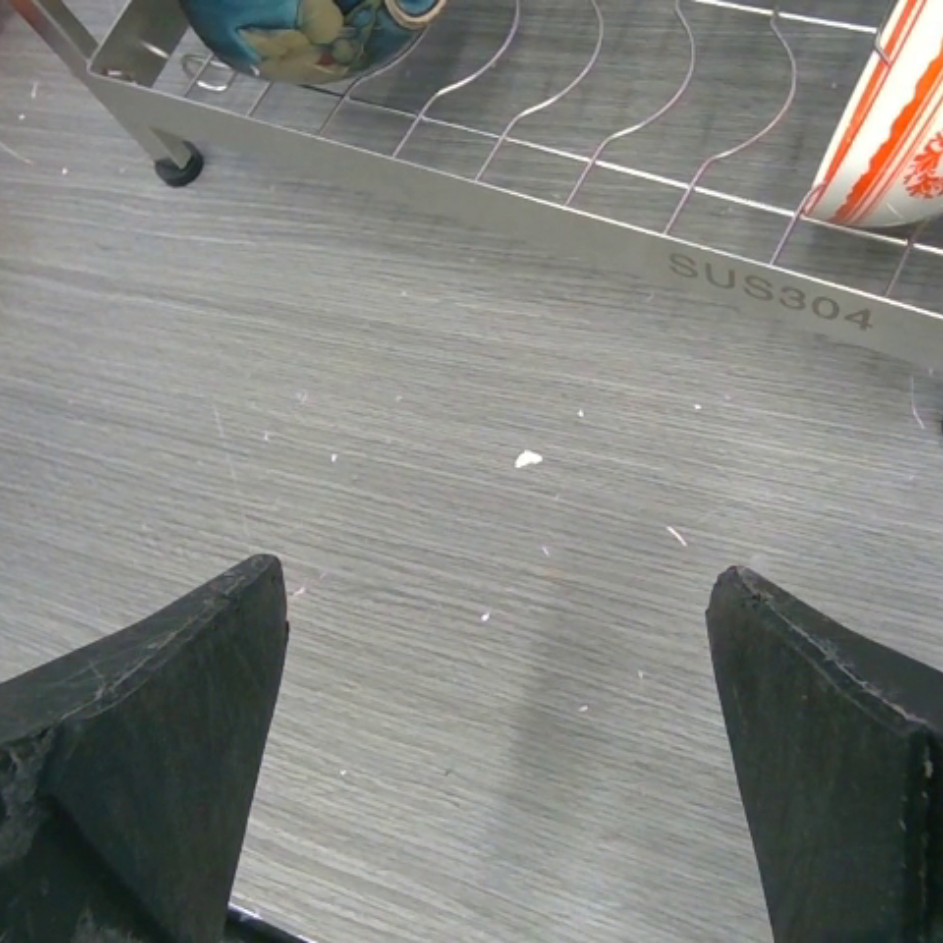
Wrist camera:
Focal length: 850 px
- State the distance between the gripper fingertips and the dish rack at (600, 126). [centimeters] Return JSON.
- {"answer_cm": 28.2}
